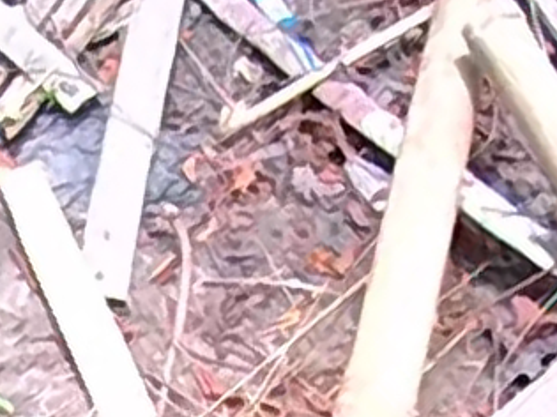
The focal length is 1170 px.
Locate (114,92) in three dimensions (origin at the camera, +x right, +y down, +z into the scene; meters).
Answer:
(-0.154, -0.108, 1.092)

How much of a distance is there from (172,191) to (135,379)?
187 mm

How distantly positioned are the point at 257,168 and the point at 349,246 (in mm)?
115

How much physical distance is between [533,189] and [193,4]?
40.0 centimetres

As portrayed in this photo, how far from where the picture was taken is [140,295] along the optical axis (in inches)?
38.04

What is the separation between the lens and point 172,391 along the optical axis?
0.912 meters

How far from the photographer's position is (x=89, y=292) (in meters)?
0.963

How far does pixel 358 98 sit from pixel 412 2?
0.184m

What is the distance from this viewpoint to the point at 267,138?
108.1 centimetres

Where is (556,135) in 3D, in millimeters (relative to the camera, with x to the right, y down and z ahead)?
(211, -55, 895)

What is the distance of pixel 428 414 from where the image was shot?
89.3 centimetres

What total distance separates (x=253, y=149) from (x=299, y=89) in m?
0.086

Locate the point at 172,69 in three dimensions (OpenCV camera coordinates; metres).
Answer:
(-0.103, -0.134, 1.136)

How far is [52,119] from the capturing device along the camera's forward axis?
1.061 metres

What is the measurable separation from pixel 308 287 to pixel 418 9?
0.383m

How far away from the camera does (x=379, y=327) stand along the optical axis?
2.753 feet

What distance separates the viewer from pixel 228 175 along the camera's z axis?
41.15 inches

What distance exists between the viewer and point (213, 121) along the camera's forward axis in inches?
43.33
